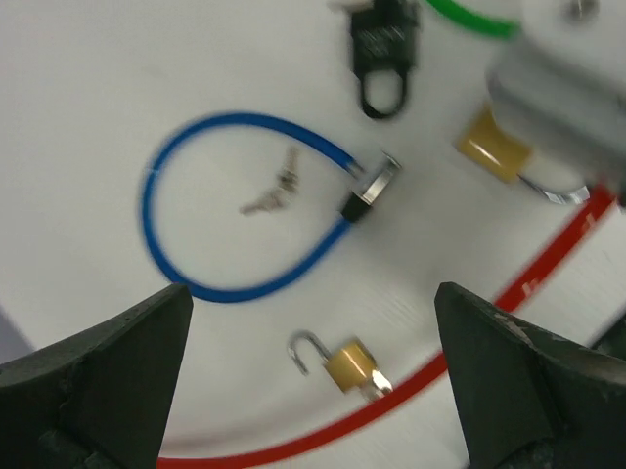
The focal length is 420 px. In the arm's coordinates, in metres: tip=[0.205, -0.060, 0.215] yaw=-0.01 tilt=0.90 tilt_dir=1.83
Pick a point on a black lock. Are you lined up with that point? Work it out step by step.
Black lock: at (385, 23)
Where the gripper would land, going straight down: (397, 251)
Offset right in the image ≈ -0.004 m
Offset up in the image ≈ 0.178 m
Image right, in the arm's axes = (cos(yaw), sin(yaw)) = (cos(-0.01), sin(-0.01)) = (1.000, -0.010)
Image up, in the arm's axes = (-sin(yaw), cos(yaw)) = (0.010, 1.000)
Move = offset right × image right + offset up × image up = -0.004 × (1.000, -0.010) + 0.178 × (0.010, 1.000) = (-0.002, 0.178) m
New position = tip + move = (0.205, -0.060) + (-0.002, 0.178) = (0.203, 0.118) m
Distance to move = √((-0.002)² + 0.178²) = 0.178 m
Lined up (within 0.02 m)? 0.178 ≥ 0.02, so no
